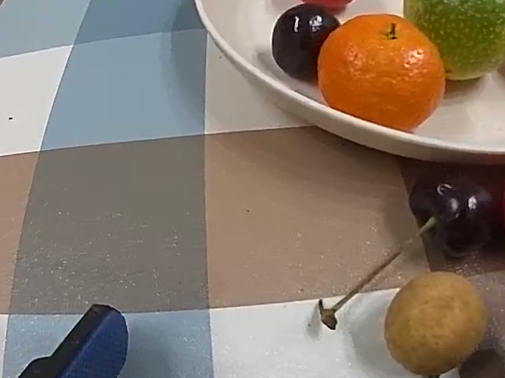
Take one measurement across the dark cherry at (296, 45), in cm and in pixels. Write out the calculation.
Real size ≈ 2.8 cm
Edge pixels: (285, 71), (315, 4)
Size in pixels = sqrt((315 - 285)^2 + (71 - 4)^2) = 73 px
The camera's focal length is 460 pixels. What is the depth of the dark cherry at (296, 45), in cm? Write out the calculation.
Depth = focal length * real size / size in pixels = 460 * 2.8 / 73 = 17.6 cm
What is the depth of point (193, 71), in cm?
18.3
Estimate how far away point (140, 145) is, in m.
0.16
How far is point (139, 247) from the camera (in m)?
0.14
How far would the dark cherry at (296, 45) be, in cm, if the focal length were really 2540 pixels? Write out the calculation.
Depth = focal length * real size / size in pixels = 2540 * 2.8 / 73 = 97.4 cm
